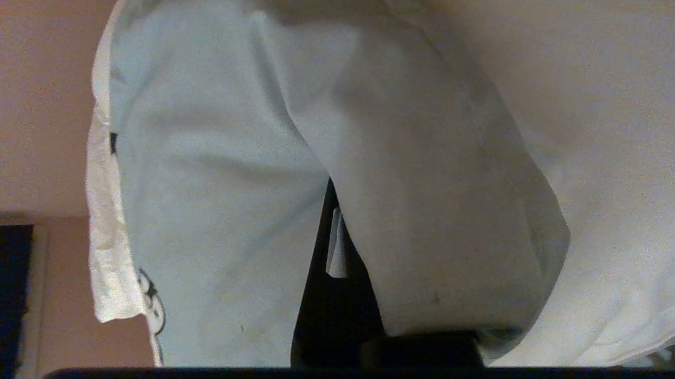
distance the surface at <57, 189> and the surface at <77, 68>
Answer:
0.99 m
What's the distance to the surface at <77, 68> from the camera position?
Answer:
1.95 m
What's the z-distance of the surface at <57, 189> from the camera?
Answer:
2.43 m
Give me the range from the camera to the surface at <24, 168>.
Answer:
2.21 m
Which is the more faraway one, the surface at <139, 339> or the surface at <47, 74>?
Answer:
the surface at <139, 339>
